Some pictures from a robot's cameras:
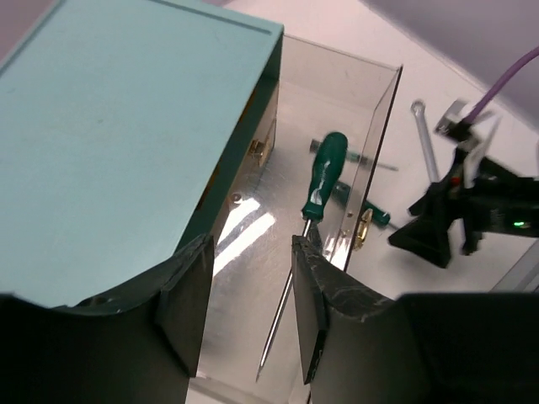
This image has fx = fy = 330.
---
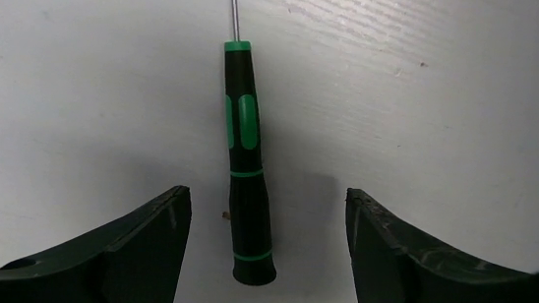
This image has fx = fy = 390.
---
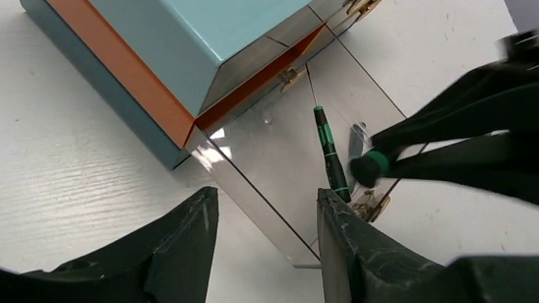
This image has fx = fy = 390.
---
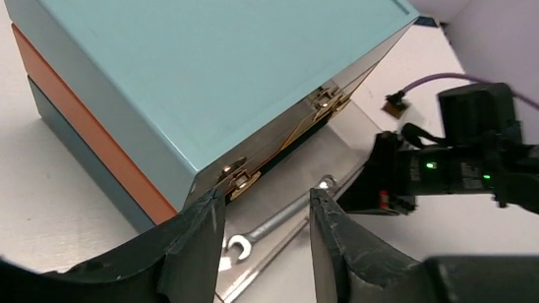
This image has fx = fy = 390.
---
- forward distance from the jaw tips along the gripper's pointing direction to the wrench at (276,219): 17.2 cm
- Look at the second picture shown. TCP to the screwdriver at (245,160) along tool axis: 1.1 cm
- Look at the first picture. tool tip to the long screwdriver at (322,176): 19.7 cm
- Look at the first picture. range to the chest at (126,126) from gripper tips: 19.2 cm
